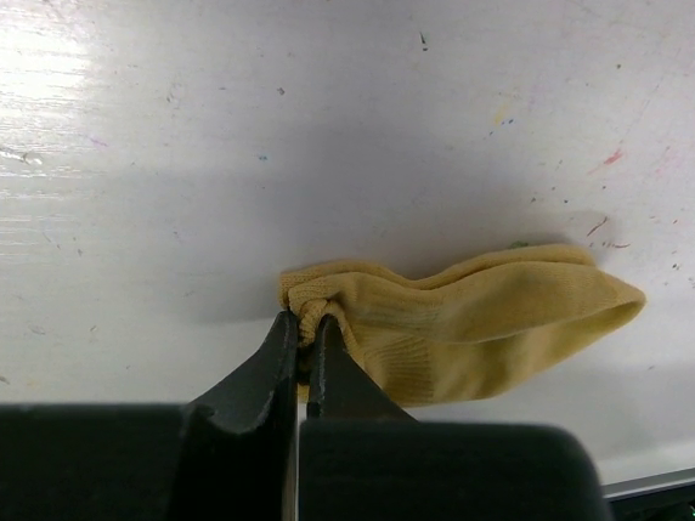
Along where the gripper points, the separation between its tips and the mustard-yellow fabric ankle sock at [463, 332] is 0.6 cm.
Lining my fingers up with the mustard-yellow fabric ankle sock at [463, 332] takes a sideways move of 5.1 cm right.
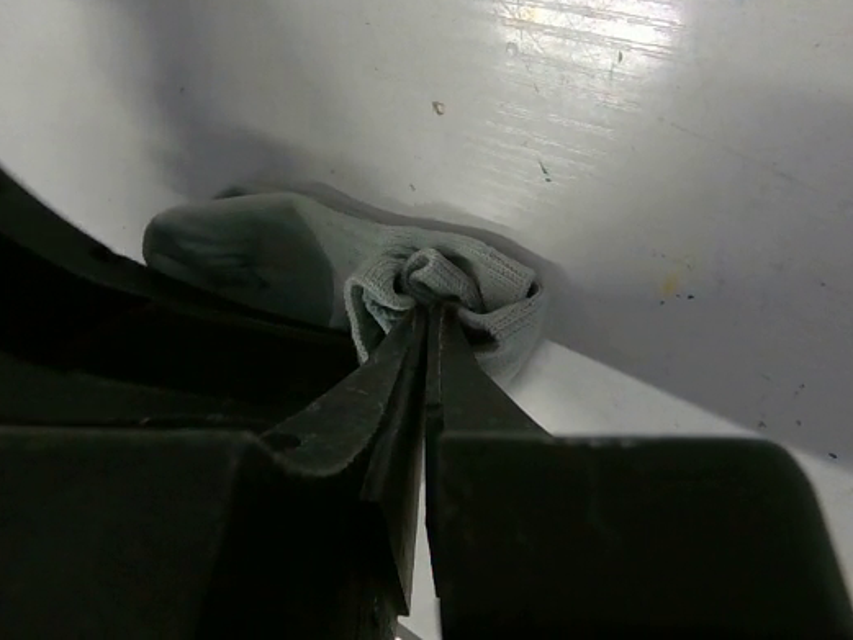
Along where the gripper points, the separation between its tips and the light grey sock at [282, 254] is 2.9 cm.
Lining my fingers up with the light grey sock at [282, 254] takes a sideways move of 4.2 cm left.
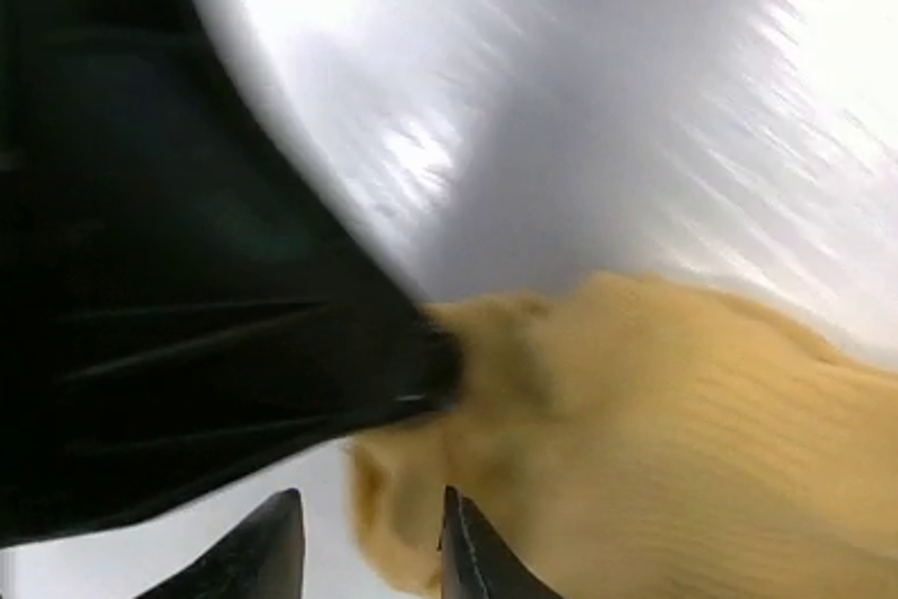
Lining my fingers up with the mustard-yellow sock at [736, 491] takes a sideways move of 6.1 cm right.
